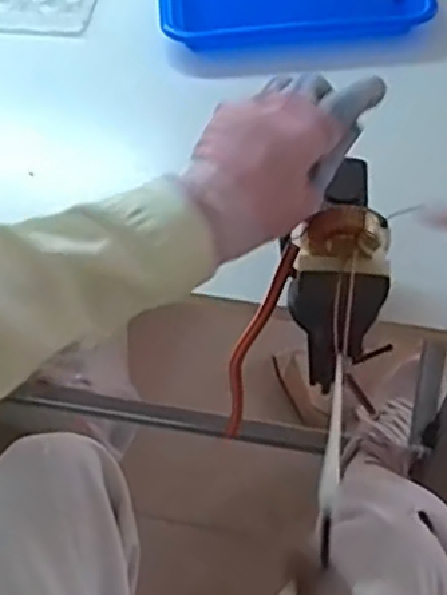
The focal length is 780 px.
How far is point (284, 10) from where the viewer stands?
0.737 m

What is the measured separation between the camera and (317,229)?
1.422 feet

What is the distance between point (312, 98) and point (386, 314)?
17.4 centimetres

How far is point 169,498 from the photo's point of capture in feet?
4.491

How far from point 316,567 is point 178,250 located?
16.8 centimetres

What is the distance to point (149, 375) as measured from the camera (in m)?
1.381

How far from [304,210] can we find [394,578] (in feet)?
0.945

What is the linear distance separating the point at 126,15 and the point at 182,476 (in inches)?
34.03

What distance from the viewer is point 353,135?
1.421 ft

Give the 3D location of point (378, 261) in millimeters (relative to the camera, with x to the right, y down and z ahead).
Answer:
(87, -20, 438)

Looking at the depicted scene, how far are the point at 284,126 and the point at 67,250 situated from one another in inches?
5.17

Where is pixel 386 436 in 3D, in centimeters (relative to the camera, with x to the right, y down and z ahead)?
(19.5, 16.6, 94.2)

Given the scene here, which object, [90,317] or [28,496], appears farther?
[28,496]

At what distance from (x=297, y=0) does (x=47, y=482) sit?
504 mm

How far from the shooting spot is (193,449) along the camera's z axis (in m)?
1.375

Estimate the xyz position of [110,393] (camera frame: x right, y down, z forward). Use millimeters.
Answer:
(-165, 140, 1149)

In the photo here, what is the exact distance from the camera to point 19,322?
1.229ft

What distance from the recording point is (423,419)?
90.9 centimetres

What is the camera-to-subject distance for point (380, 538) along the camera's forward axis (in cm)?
58.7
